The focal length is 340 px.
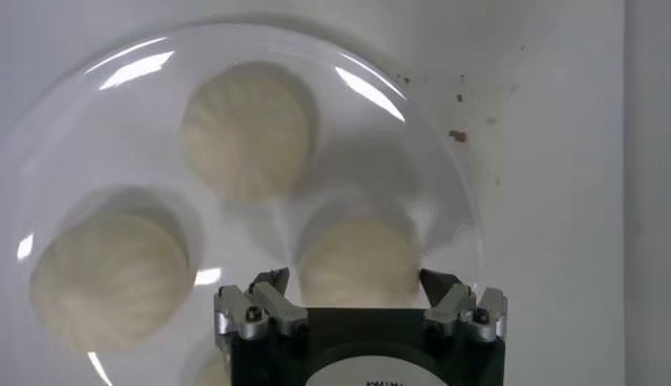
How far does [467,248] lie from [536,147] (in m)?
0.105

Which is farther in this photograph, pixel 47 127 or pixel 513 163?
pixel 513 163

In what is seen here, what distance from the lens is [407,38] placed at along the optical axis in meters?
0.262

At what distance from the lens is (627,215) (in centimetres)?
28.6

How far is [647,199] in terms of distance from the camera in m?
0.281

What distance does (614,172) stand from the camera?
11.32 inches

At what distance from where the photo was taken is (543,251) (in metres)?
0.275

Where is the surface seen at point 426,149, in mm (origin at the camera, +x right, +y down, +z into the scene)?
(61, -32, 243)

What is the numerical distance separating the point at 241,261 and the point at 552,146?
25.9cm

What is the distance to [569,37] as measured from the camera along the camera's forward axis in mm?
285

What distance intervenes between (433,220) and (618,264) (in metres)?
0.174

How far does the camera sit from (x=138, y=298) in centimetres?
20.9

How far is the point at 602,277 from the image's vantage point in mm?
282

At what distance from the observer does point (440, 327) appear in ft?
0.483

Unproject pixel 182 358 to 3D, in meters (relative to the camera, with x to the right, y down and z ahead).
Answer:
(-0.104, 0.109, 0.227)

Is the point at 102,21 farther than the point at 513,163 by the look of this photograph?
No

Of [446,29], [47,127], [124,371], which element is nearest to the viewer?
[47,127]

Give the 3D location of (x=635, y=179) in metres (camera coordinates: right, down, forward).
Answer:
(0.249, -0.012, 0.285)

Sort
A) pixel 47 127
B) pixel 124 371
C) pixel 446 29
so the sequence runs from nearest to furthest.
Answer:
pixel 47 127 → pixel 124 371 → pixel 446 29

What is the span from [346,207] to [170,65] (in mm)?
147

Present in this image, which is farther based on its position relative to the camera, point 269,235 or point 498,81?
point 498,81

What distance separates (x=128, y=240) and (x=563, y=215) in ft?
1.057

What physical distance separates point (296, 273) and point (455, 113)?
0.171 m
